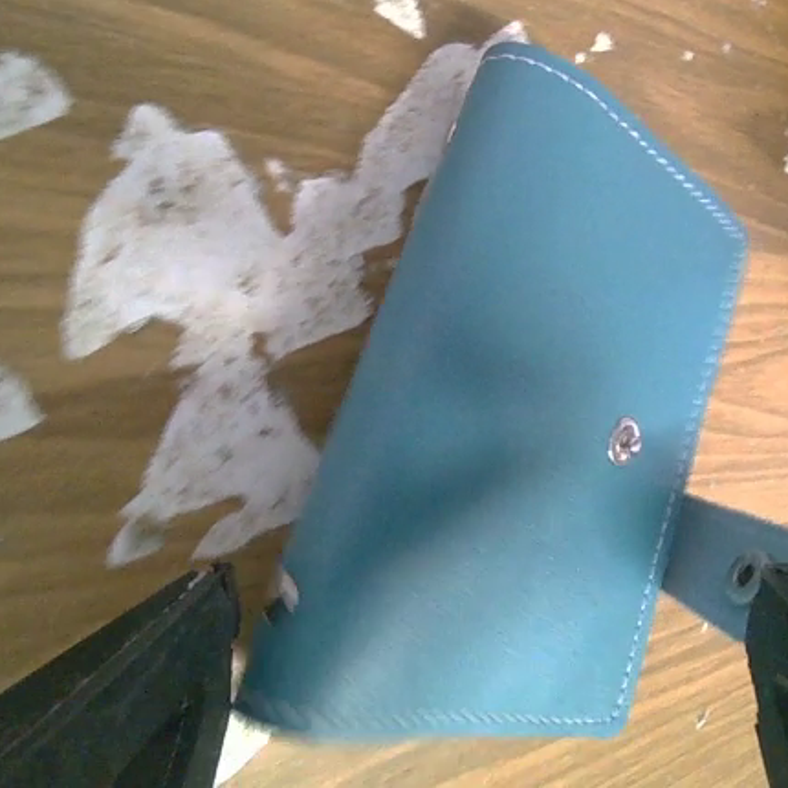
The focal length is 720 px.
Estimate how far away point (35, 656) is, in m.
0.093
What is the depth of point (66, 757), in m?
0.061
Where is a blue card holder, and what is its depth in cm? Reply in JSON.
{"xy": [477, 554], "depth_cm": 10.9}
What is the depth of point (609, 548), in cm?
12.6
